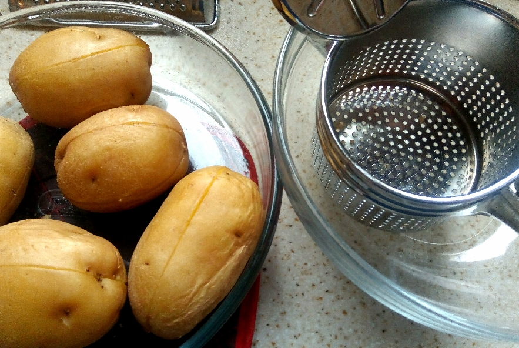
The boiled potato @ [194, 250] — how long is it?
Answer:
about 9.2 centimeters
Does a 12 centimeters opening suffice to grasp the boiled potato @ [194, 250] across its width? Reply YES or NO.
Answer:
YES
